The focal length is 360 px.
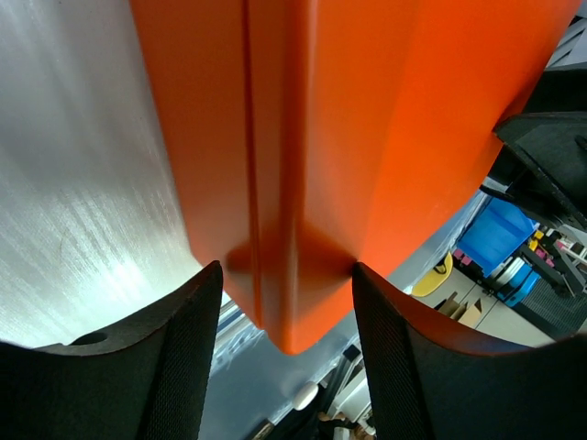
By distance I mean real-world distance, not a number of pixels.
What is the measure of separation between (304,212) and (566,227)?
1.229 feet

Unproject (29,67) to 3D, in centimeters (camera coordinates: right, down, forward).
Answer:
(-6.7, -3.9, 9.0)

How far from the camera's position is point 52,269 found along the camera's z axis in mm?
131

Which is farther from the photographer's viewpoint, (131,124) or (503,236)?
(503,236)

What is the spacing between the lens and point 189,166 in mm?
124

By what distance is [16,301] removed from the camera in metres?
0.128

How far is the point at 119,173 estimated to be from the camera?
127 mm

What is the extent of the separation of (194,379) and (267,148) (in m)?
0.065

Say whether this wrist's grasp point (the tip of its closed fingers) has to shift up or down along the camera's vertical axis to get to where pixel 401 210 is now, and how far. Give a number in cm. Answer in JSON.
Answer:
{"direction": "up", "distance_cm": 2.3}

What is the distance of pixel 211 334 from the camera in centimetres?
11.7

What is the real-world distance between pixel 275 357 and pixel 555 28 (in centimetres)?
36.0

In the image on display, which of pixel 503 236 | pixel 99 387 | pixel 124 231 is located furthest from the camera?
pixel 503 236

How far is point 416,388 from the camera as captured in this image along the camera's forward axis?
2.74 inches

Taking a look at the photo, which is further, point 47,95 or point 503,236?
point 503,236

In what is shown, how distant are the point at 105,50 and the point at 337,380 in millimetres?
778

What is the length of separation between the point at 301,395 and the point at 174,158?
21.52 inches

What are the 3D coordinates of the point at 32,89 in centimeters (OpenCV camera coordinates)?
(-6.9, -3.5, 9.3)

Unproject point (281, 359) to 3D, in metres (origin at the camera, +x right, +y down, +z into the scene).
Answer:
(-0.015, 0.160, 0.418)

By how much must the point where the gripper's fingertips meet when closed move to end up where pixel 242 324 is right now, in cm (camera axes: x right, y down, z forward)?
(-3.7, 6.2, 13.0)

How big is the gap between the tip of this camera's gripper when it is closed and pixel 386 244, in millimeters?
44

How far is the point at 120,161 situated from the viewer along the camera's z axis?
0.124 m

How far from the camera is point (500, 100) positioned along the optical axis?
0.557ft

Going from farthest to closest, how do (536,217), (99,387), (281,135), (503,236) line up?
(503,236)
(536,217)
(281,135)
(99,387)

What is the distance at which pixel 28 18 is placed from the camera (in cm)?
8.4

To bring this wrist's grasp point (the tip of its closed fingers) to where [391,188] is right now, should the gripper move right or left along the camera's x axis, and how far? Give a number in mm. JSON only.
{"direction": "right", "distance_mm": 37}

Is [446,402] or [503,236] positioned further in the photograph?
[503,236]

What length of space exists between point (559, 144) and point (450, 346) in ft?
0.565
